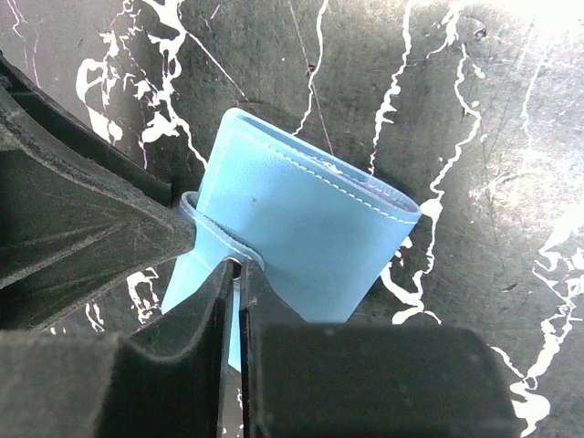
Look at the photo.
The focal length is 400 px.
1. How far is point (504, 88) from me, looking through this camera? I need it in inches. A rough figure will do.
5 inches
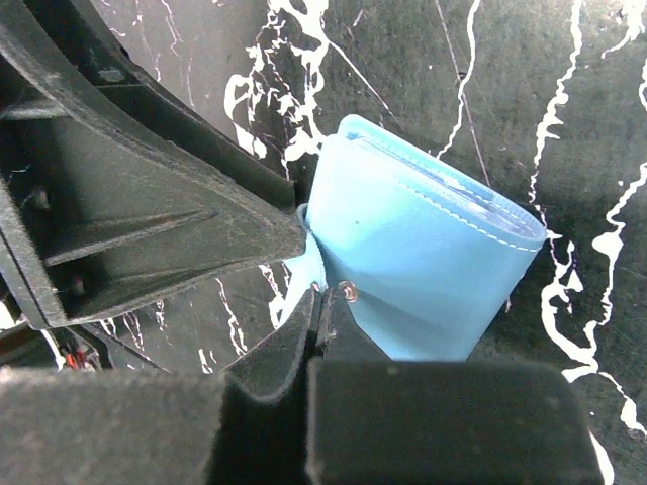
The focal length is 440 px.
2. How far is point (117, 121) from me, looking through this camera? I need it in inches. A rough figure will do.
5 inches
